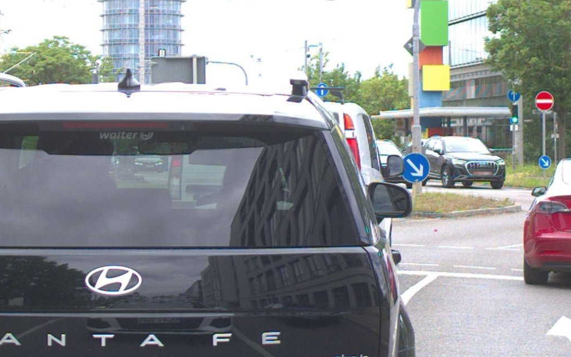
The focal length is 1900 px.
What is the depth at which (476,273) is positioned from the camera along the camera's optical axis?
22461mm

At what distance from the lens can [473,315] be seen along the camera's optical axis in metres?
17.0

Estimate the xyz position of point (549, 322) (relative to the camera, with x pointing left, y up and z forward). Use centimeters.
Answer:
(-228, -123, 1648)

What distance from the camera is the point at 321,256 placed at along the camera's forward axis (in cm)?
544

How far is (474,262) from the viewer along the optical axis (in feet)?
80.3

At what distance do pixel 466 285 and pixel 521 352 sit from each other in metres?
6.57

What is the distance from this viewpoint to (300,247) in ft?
18.2

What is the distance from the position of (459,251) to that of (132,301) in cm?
2139

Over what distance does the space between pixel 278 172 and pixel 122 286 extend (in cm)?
55

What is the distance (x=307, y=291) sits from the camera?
5452mm

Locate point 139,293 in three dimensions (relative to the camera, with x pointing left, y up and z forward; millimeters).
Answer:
(414, -323, 5365)

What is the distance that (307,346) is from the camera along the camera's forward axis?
17.8ft

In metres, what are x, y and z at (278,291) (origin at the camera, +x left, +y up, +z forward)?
(0.02, -0.32, 5.46)

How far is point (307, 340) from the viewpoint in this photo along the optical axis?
544 cm

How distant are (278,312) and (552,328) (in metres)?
10.8

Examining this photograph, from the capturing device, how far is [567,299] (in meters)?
19.5
